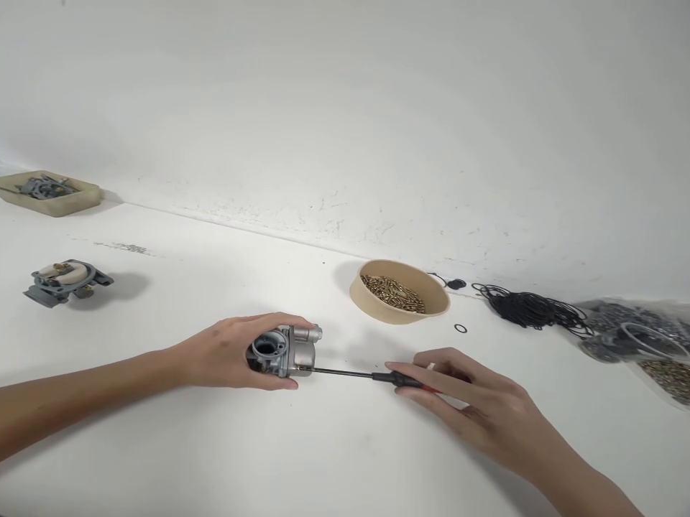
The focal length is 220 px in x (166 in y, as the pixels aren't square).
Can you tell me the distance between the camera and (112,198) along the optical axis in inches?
15.44

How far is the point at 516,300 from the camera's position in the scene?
0.50 meters

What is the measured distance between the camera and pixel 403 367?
254 millimetres

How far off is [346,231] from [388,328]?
0.25 m

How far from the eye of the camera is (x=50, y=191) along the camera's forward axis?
0.28 m

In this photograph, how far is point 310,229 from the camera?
472 mm

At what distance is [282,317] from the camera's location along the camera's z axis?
0.23 m

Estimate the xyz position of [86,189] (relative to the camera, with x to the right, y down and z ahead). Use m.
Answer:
(-0.524, -0.193, 0.335)

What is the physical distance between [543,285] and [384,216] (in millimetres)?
384

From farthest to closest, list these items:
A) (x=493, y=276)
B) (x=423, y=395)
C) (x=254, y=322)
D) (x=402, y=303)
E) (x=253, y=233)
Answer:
1. (x=493, y=276)
2. (x=253, y=233)
3. (x=402, y=303)
4. (x=423, y=395)
5. (x=254, y=322)

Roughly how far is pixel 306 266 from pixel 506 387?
12.34 inches

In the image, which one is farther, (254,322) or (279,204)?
(279,204)

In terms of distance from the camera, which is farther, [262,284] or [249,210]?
[249,210]

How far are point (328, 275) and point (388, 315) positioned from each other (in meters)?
0.14

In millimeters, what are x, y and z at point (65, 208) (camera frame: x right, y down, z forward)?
(-535, -133, 303)

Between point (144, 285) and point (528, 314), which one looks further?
point (528, 314)

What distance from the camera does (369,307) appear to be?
36.1 cm

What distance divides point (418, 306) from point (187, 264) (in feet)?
1.34

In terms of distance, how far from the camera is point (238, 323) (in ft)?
0.69

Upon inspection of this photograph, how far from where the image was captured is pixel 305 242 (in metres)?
0.50

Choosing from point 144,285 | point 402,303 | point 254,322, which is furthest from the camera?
point 402,303

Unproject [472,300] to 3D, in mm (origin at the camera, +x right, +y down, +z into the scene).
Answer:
(234, 110, 525)

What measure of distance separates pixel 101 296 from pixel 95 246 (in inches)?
5.72
